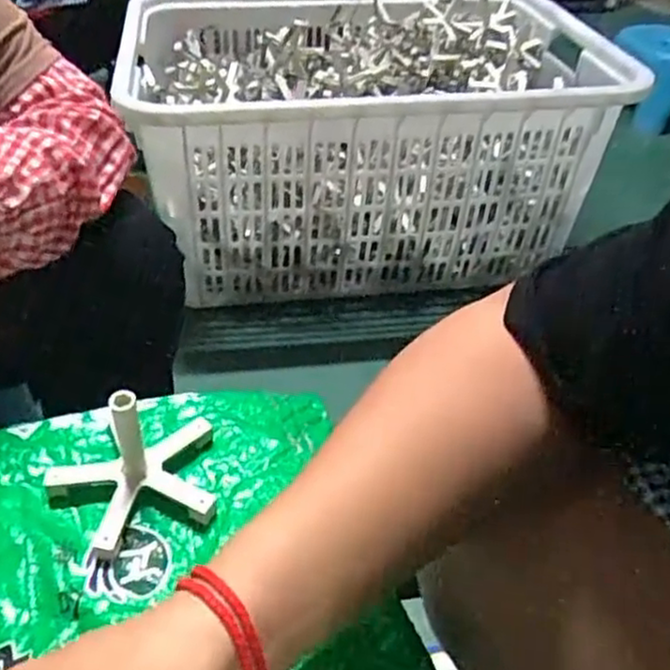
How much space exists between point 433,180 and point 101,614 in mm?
819

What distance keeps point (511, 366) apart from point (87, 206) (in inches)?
12.98

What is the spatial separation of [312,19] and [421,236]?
1.652 feet

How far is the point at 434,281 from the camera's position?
3.885ft

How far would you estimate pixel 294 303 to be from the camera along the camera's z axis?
1.165 metres

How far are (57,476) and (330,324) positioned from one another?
0.741 meters

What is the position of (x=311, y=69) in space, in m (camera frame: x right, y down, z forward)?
(-0.042, -0.458, 1.157)

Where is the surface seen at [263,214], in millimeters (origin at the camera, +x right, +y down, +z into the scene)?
(-112, -188, 1048)

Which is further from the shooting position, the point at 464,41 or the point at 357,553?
the point at 464,41

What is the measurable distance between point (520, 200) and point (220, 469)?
78.7 cm

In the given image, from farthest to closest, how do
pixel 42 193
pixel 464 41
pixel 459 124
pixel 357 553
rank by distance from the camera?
pixel 464 41, pixel 459 124, pixel 42 193, pixel 357 553

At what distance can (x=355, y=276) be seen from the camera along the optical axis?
1156 millimetres

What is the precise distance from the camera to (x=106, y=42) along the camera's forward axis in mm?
1365

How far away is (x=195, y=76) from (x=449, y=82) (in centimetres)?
43.3

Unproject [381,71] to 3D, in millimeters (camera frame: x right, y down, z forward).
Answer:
(79, -452, 1155)

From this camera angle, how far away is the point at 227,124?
0.888m

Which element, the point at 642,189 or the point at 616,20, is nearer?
the point at 642,189

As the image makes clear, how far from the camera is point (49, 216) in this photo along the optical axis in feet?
1.535

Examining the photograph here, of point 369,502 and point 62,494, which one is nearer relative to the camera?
point 369,502

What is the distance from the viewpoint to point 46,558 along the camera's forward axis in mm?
400

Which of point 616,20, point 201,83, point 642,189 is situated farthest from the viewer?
point 616,20

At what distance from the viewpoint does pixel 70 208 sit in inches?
19.39

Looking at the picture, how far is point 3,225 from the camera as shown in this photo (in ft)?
1.428
